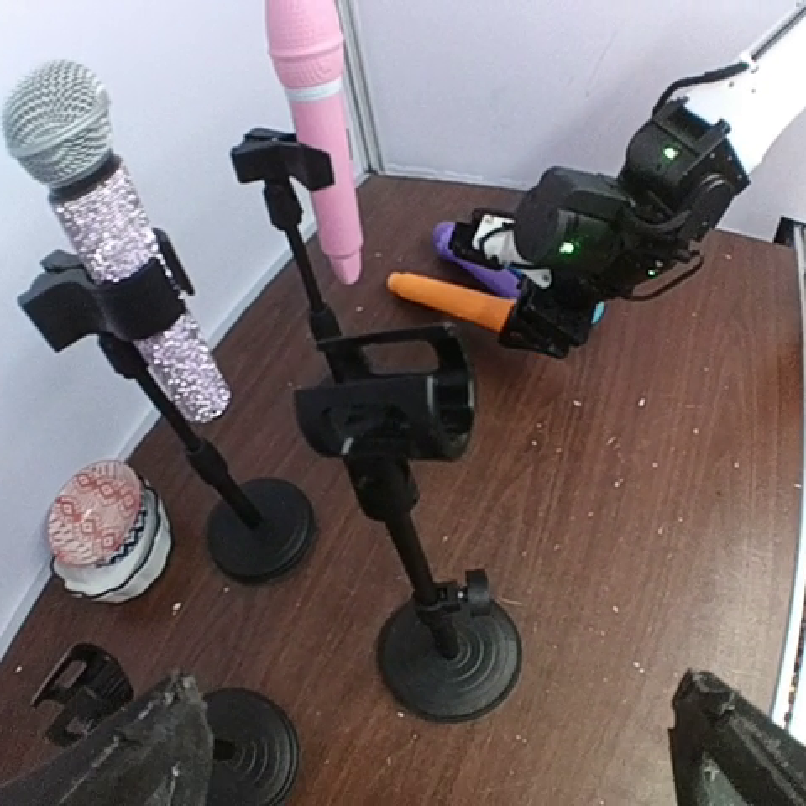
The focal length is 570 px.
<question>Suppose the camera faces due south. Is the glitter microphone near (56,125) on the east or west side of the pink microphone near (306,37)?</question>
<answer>East.</answer>
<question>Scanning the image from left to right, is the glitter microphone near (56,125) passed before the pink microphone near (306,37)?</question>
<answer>Yes.</answer>
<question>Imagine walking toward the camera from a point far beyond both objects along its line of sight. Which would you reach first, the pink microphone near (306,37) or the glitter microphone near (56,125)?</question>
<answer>The pink microphone.</answer>
